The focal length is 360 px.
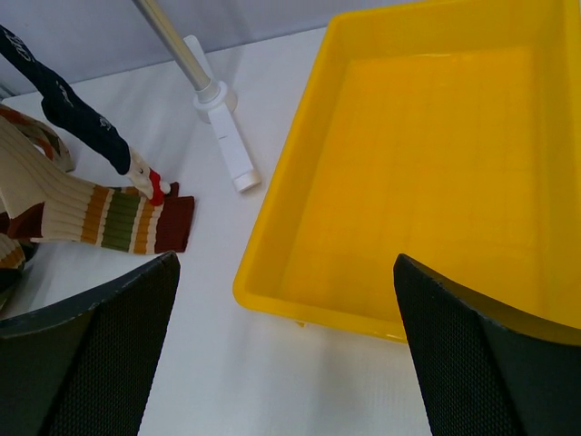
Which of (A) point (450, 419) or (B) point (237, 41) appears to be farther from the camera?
(B) point (237, 41)

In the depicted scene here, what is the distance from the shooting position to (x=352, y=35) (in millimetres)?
435

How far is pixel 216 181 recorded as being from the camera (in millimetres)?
441

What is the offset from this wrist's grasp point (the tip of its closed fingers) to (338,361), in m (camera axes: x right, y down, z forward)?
(0.041, 0.100, 0.141)

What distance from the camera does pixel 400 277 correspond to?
143mm

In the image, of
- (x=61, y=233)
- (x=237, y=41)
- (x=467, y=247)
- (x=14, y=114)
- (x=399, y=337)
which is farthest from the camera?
(x=237, y=41)

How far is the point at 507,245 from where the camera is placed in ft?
0.961

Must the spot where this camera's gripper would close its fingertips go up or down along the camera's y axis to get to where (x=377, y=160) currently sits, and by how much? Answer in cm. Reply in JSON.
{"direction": "up", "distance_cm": 7.9}

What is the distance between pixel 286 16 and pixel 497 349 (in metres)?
0.595

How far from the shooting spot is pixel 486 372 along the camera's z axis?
0.262 feet

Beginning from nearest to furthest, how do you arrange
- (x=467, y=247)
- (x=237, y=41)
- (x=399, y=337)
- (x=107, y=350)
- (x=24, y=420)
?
(x=24, y=420) < (x=107, y=350) < (x=399, y=337) < (x=467, y=247) < (x=237, y=41)

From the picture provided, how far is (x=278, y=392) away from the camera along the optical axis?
0.963ft

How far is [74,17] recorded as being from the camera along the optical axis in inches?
23.86

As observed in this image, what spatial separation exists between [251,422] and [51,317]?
25.5 centimetres

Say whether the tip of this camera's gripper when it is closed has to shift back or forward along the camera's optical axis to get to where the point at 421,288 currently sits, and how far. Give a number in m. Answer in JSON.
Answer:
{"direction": "back", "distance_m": 0.030}

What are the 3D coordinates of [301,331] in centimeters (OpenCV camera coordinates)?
(0.9, 10.0, 31.3)

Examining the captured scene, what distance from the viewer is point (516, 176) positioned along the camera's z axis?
12.59 inches

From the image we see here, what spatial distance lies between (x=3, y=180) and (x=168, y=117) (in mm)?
272

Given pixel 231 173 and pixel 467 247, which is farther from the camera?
pixel 231 173

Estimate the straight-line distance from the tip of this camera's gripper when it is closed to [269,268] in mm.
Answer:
172

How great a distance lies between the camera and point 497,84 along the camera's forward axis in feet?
1.238

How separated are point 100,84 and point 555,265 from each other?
2.473ft

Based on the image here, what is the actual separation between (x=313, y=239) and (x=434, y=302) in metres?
0.247

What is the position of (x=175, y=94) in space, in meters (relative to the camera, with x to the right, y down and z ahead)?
(-0.188, -0.198, 0.570)

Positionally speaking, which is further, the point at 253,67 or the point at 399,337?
the point at 253,67

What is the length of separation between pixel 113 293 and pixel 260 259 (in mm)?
210

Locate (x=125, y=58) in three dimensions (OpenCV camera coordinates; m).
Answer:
(-0.314, -0.300, 0.664)
